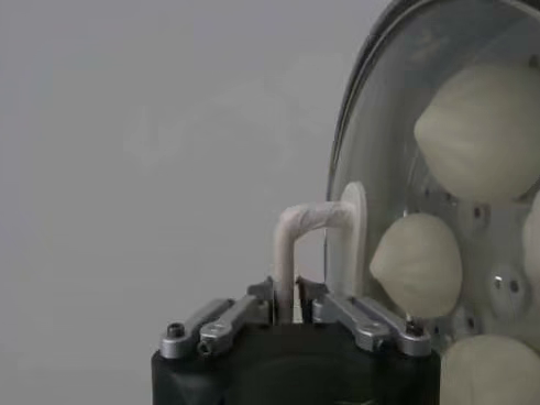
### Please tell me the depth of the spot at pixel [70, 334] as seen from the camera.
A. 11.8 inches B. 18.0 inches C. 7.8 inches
B. 18.0 inches

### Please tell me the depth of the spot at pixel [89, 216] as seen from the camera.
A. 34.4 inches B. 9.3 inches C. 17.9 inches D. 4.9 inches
C. 17.9 inches

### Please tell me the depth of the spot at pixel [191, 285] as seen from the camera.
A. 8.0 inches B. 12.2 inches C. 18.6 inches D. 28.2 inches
C. 18.6 inches

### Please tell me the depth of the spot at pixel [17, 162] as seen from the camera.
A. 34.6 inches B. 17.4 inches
B. 17.4 inches

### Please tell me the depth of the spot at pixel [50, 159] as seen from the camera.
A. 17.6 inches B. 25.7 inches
A. 17.6 inches

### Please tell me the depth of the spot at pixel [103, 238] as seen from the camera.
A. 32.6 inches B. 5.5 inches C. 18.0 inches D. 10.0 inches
C. 18.0 inches

